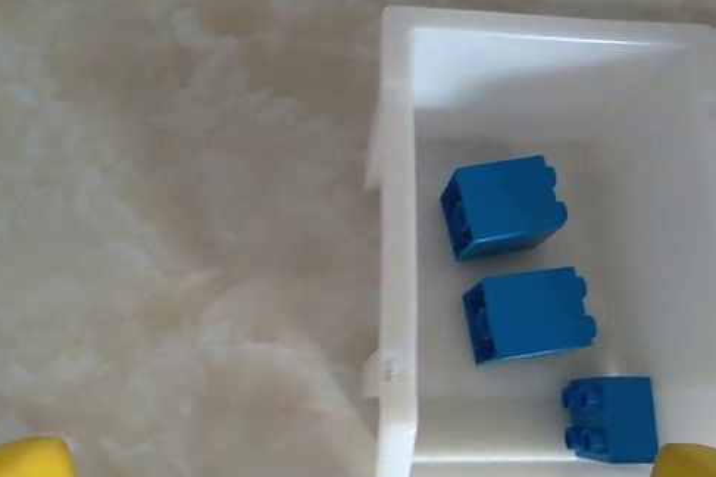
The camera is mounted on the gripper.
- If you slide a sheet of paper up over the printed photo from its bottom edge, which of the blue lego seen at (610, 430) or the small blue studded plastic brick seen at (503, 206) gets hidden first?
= the blue lego
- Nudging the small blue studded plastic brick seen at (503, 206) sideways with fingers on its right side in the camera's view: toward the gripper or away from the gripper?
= toward the gripper
